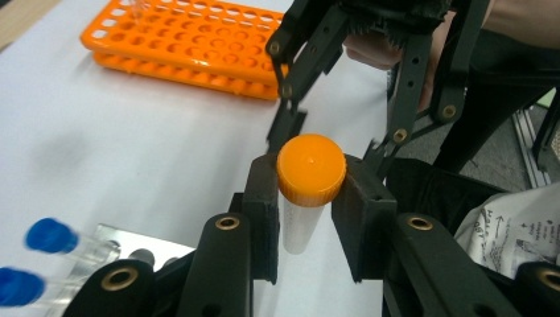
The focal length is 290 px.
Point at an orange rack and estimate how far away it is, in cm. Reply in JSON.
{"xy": [192, 42], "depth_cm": 33.3}
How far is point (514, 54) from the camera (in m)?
0.352
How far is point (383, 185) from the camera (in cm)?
8.3
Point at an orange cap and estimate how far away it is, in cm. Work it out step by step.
Pixel: (312, 161)
Endpoints: (278, 171), (345, 171)
Apparent size = 345 - 278 = 67 px
True size ≈ 2.2 cm
Depth = focal length · true size / apparent size = 290 · 2.2 / 67 = 9.5 cm
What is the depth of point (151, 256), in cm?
18.4
